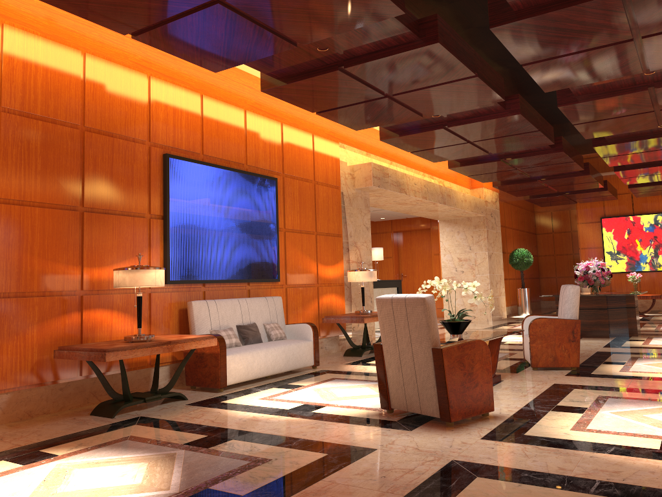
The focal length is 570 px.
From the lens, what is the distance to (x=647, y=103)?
7.53 m

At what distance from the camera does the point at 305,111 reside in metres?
8.95

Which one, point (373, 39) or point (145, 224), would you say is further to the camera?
point (145, 224)

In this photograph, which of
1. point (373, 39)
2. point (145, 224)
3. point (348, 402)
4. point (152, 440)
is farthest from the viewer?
point (145, 224)

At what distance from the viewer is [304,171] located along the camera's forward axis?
28.7 ft

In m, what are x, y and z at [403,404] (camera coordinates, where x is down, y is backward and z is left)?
(1.40, -4.49, -0.57)

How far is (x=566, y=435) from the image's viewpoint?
384 cm

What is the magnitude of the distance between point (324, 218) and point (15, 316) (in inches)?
198

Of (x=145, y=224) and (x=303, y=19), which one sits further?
(x=145, y=224)

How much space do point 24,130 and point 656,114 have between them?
316 inches

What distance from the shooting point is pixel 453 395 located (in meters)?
4.15

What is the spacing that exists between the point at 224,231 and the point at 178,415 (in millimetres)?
2688

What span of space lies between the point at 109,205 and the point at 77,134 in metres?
0.75

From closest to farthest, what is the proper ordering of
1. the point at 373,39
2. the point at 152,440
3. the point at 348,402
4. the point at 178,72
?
the point at 152,440
the point at 348,402
the point at 373,39
the point at 178,72

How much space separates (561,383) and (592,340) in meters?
4.36

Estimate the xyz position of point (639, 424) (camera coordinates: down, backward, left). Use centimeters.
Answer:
(141, -406, -218)

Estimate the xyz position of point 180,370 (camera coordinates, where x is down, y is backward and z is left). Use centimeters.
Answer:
(138, -547, 144)

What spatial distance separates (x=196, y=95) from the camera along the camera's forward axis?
6945 mm

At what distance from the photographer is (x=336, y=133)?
9.68m

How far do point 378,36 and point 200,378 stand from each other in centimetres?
389

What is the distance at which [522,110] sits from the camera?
26.0ft

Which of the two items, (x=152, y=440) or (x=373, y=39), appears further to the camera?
(x=373, y=39)

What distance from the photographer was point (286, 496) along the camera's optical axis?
9.48ft
